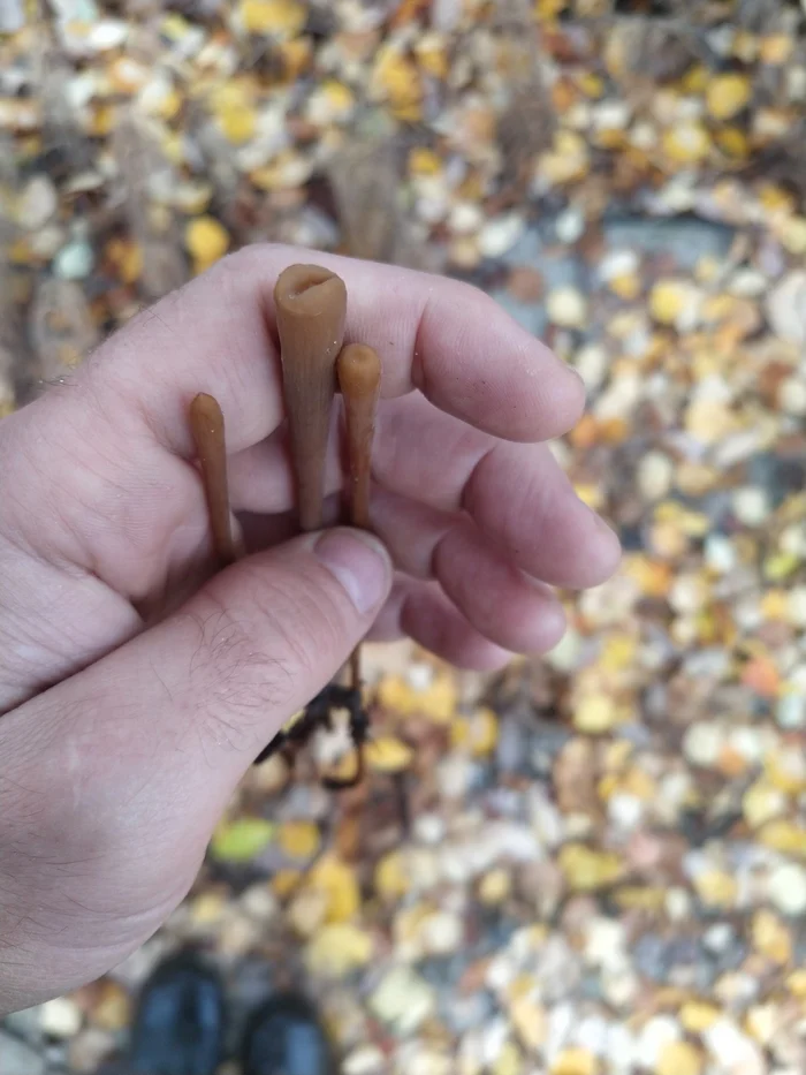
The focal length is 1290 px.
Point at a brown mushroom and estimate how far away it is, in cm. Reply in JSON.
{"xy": [360, 437], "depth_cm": 19.4}
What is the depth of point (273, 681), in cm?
18.7
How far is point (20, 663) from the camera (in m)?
0.19
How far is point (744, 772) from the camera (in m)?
0.29
